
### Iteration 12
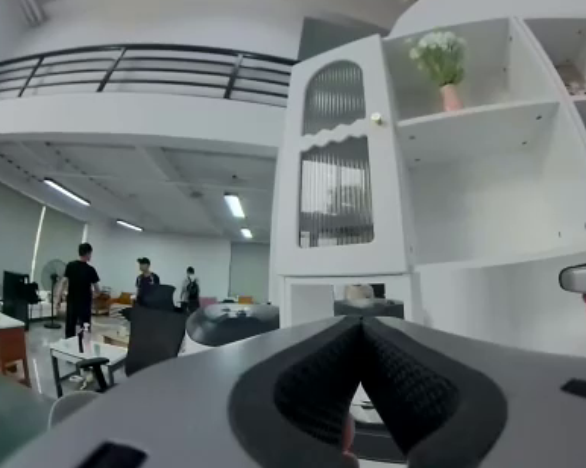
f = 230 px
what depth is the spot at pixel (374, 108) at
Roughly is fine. approximately 448 millimetres

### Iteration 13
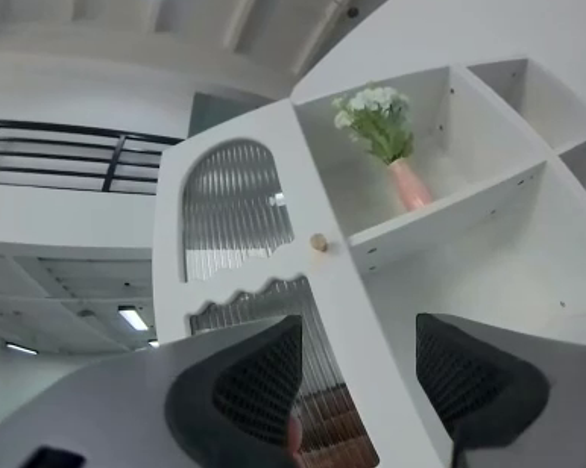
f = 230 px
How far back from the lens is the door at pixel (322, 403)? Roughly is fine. approximately 233 millimetres
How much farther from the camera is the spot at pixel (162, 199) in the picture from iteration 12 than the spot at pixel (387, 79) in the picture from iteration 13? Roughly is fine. 3529 millimetres

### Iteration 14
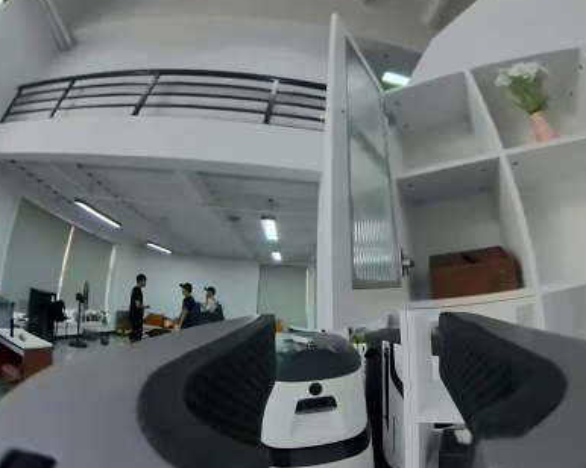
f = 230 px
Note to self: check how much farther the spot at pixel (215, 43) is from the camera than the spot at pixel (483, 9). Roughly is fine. approximately 1719 millimetres
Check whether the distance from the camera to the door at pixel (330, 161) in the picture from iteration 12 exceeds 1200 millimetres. no
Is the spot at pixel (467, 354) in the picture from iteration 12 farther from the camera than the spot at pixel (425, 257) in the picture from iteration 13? no
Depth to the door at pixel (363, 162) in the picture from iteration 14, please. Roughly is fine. approximately 376 millimetres
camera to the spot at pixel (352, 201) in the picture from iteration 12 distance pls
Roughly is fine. approximately 460 millimetres
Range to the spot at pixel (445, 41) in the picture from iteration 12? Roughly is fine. approximately 352 millimetres
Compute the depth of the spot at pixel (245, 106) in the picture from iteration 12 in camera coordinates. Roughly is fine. approximately 2011 millimetres
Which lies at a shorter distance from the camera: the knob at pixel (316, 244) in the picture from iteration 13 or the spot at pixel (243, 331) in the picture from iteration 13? the spot at pixel (243, 331) in the picture from iteration 13
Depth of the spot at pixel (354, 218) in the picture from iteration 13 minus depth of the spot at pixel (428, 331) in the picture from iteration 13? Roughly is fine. approximately 479 millimetres
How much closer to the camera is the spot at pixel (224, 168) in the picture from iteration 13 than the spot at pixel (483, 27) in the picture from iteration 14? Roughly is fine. 438 millimetres
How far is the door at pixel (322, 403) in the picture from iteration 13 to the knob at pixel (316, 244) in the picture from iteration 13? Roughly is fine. approximately 183 millimetres
